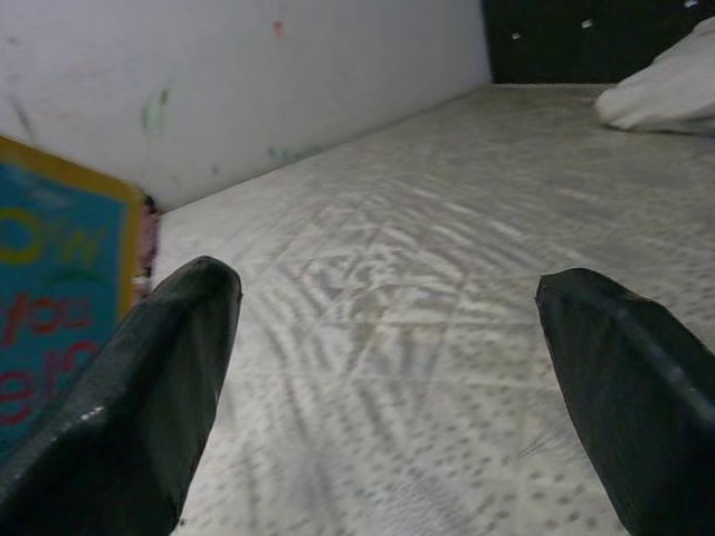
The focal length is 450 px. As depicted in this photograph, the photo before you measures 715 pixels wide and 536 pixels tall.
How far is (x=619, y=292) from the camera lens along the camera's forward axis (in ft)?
0.265

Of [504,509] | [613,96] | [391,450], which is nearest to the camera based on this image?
[504,509]

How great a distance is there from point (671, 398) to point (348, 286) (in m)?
0.640

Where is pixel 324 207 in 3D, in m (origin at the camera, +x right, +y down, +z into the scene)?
(-0.081, -0.126, 1.033)

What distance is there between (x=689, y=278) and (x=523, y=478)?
31.9 centimetres

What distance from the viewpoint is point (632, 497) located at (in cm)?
7.2

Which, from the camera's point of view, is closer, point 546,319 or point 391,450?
point 546,319

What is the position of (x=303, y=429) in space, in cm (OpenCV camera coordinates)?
(-5.9, 17.4, 47.2)

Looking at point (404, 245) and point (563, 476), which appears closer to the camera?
point (563, 476)

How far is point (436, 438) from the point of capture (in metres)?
0.418

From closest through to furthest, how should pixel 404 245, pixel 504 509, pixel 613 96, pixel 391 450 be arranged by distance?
pixel 504 509 → pixel 391 450 → pixel 404 245 → pixel 613 96

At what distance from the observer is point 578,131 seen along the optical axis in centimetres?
102.7

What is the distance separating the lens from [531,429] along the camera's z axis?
15.67 inches

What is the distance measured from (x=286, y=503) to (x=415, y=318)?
0.874 feet

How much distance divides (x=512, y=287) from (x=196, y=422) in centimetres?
55.2

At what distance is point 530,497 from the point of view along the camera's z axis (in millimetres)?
349

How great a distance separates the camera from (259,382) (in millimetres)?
558

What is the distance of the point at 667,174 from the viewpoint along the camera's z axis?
0.737m

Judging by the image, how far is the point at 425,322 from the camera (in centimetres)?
57.0

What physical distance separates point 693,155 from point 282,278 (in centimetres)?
73.2

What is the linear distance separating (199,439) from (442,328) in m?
0.490

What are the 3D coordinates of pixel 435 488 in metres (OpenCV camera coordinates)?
(0.062, 0.188, 0.376)

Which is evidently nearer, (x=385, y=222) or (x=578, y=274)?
(x=578, y=274)
